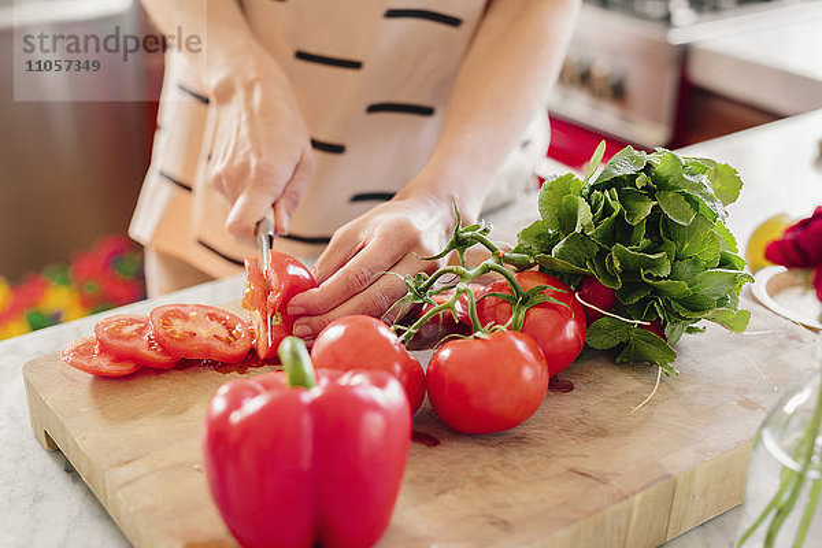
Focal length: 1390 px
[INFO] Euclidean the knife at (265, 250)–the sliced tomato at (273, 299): 49 mm
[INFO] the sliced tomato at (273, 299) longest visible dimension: 66 mm
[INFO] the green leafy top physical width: 147 mm
